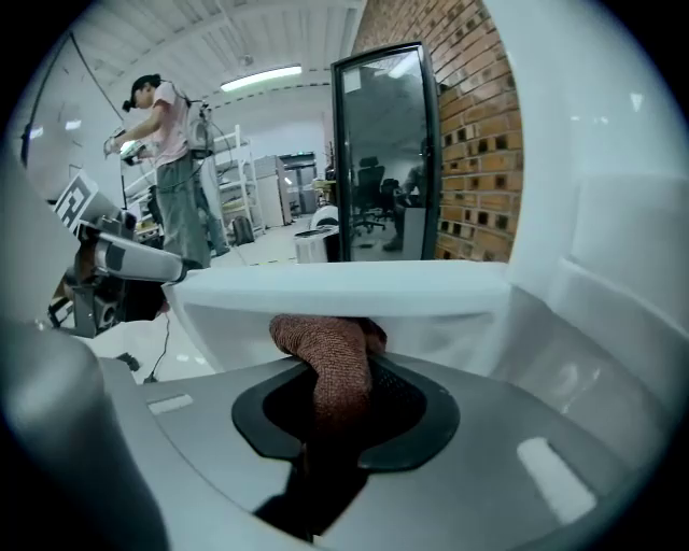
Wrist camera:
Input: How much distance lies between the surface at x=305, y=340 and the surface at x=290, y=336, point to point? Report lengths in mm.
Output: 12 millimetres
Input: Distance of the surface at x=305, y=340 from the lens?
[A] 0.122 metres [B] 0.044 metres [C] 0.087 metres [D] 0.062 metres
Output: [C] 0.087 metres
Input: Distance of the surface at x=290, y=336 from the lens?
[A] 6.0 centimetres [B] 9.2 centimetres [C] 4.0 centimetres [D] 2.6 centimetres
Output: [B] 9.2 centimetres
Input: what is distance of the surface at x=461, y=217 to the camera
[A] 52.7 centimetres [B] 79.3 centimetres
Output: [A] 52.7 centimetres
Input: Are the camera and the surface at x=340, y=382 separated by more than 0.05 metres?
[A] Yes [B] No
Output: [A] Yes
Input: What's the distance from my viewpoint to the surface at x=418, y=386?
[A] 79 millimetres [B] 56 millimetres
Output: [B] 56 millimetres
